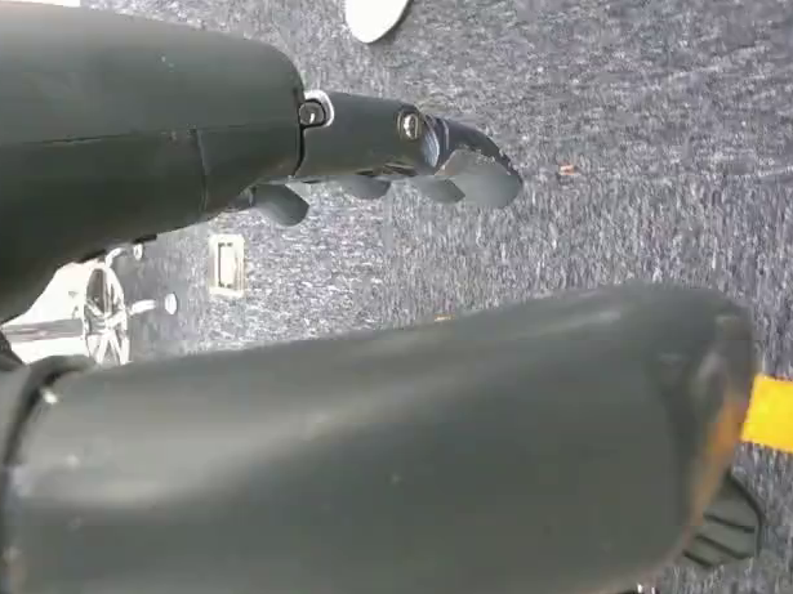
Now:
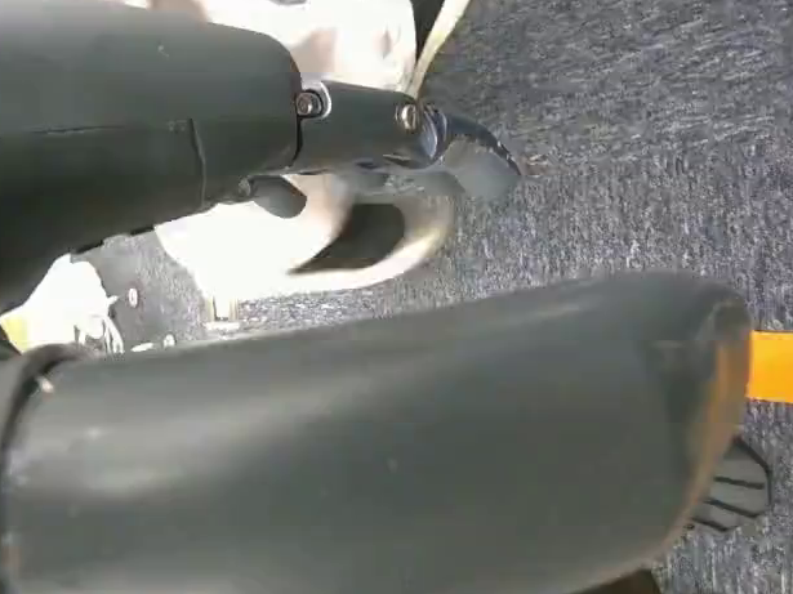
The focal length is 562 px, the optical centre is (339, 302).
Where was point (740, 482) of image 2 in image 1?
[730, 523]
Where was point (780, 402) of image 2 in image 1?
[783, 451]
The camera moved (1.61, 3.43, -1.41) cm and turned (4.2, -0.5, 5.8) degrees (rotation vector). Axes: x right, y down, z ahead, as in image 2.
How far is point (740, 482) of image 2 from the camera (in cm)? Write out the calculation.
Match in image 1: (730, 523)
Lens distortion: small
With the camera's turn undone = (730, 523) rotated by (-4.2, 0.5, -5.8) degrees = (772, 531)
Shift in y = 531 - 482 = 49 px
Pixels from centre = 531 - 302 = 229 px
Depth = (focal length · move down - pixels from centre · move ahead) / shift = (562 · 3.43 - 229 · (-1.41)) / 49 = (1927.66 - (-322.89)) / 49 = 2250.55 / 49 = 45.9 cm
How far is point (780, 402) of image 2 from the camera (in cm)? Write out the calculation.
Match in image 1: (783, 451)
Lens distortion: small
With the camera's turn undone = (783, 451) rotated by (-4.2, 0.5, -5.8) degrees = (815, 450)
Shift in y = 450 - 402 = 48 px
Pixels from centre = 450 - 302 = 148 px
Depth = (focal length · move down - pixels from centre · move ahead) / shift = (562 · 3.43 - 148 · (-1.41)) / 48 = (1927.66 - (-208.68)) / 48 = 2136.34 / 48 = 44.5 cm
